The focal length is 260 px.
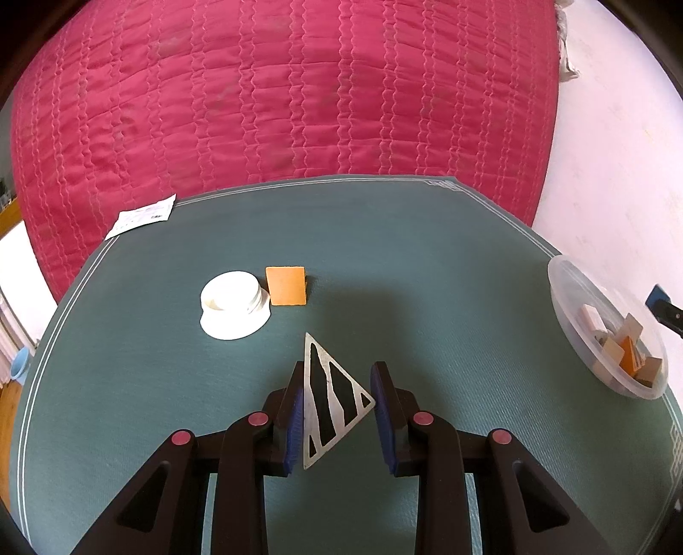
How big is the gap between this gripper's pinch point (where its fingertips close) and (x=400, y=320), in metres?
0.098

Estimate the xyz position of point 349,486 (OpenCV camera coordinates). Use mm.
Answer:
(3, 101, 119)

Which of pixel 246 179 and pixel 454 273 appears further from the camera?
pixel 246 179

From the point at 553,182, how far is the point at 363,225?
0.891 m

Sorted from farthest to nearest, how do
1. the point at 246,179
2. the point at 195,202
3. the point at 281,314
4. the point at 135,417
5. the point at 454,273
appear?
1. the point at 246,179
2. the point at 195,202
3. the point at 454,273
4. the point at 281,314
5. the point at 135,417

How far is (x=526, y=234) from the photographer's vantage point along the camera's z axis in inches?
14.54

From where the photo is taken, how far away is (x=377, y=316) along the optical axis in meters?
0.216

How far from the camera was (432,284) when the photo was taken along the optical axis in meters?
0.251

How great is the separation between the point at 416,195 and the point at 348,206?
0.487 feet

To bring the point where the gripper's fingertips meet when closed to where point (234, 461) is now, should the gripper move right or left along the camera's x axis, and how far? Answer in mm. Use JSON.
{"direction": "left", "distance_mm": 30}

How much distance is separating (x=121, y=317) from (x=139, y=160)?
1.332 ft

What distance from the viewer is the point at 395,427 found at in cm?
7.6

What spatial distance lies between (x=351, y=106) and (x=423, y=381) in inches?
21.41

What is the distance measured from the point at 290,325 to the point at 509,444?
175 mm

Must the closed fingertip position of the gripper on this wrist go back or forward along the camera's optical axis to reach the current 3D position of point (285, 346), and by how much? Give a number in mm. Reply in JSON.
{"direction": "forward", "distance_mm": 60}

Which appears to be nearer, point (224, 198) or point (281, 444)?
point (281, 444)

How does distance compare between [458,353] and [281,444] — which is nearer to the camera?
[281,444]

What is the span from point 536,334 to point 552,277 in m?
0.070

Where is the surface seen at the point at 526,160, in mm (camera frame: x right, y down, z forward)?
(597, -462, 618)

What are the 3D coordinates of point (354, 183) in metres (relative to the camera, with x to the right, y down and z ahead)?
(0.021, -0.228, 0.472)

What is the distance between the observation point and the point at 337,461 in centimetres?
13.0

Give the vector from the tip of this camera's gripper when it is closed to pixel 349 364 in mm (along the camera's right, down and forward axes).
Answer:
(5, 9, 50)

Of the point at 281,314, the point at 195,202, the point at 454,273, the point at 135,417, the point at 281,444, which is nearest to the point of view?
the point at 281,444

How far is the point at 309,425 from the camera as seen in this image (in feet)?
0.313

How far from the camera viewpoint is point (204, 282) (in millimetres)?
244

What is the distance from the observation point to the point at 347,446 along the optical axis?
0.137m

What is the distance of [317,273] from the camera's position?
25.8 cm
